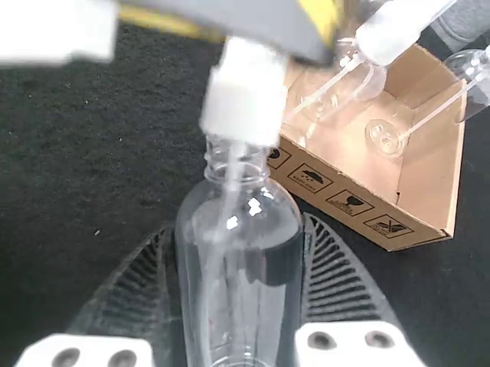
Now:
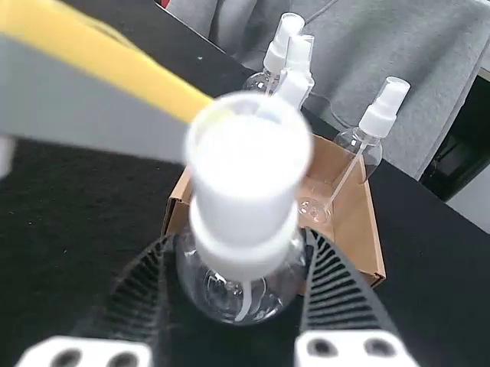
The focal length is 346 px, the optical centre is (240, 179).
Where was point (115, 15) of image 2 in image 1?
out of view
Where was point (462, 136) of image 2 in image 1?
out of view
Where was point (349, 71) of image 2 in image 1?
out of view
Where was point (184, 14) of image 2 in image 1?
out of view
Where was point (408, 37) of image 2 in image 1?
out of view
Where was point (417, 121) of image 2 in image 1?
out of view
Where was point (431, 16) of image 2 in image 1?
out of view
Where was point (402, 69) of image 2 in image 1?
out of view
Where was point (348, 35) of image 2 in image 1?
out of view
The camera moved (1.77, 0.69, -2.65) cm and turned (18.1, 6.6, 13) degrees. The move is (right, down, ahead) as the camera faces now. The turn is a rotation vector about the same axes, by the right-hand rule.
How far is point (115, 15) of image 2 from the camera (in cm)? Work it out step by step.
Match in image 1: out of view, so can't triangulate
Depth by eye ~ 48.8 cm
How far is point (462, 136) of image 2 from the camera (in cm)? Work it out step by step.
Match in image 1: out of view, so can't triangulate
Depth by eye ~ 96.5 cm
